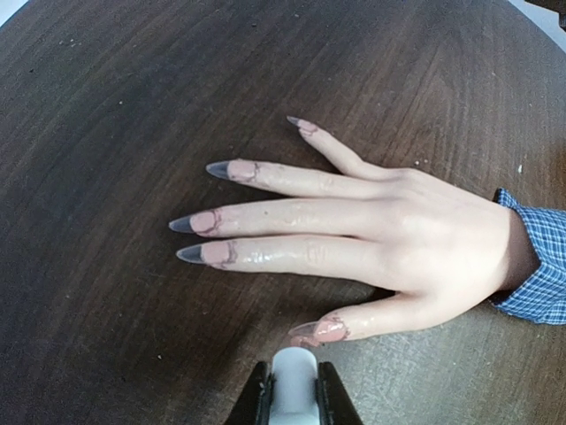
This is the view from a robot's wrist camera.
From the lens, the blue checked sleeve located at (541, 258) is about 115 mm away.
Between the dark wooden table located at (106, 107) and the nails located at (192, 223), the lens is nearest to the nails.
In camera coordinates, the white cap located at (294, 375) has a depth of 81 mm.
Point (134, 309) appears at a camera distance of 134 mm.
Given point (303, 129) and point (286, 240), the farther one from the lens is point (303, 129).
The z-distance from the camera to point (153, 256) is 142 mm.
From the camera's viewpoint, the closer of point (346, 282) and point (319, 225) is point (319, 225).
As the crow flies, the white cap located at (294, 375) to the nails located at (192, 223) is 76 mm.
